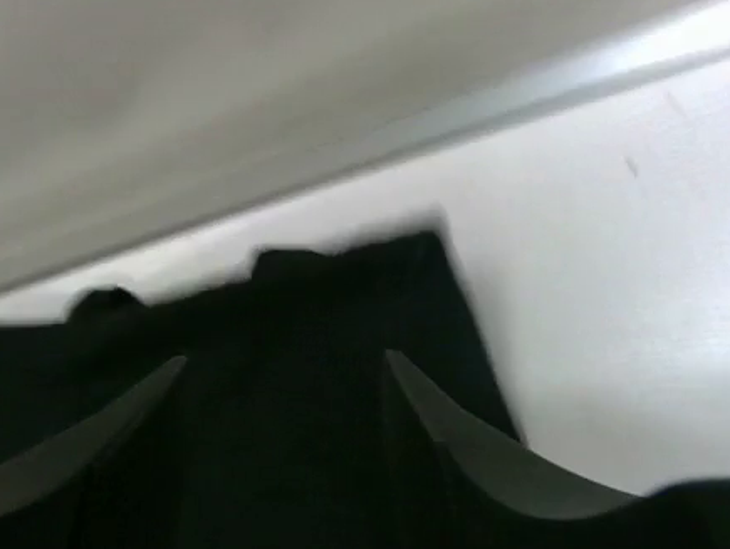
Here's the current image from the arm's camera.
**Tell me: the point at column 309, row 240 or the point at column 662, row 220, which is nearer the camera? Format: JSON**
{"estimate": "point at column 662, row 220"}

**Is the point at column 514, row 104 nearer than 60 cm to the camera or not? Format: JSON**
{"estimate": true}

**From the camera, how far is the point at column 20, row 245 (centimetres)? Format: JSON**
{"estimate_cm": 48.8}

